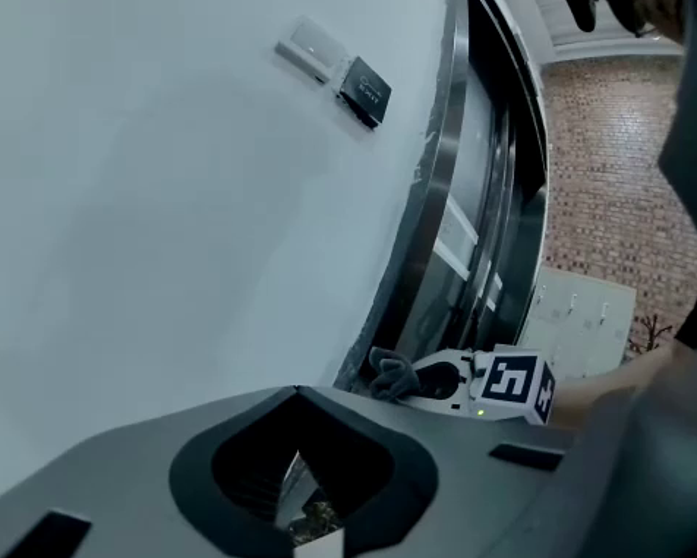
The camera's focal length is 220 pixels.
Between the point at (283,372) and the point at (183,286), the one that comes first in depth is the point at (183,286).
Between the point at (214,208) and the point at (460,320), the one that comes first in depth is the point at (214,208).
Between the point at (396,135) and the point at (233,265), the one that comes first in depth is the point at (233,265).
The distance between the lens and the point at (456,308) is 111.3 centimeters.
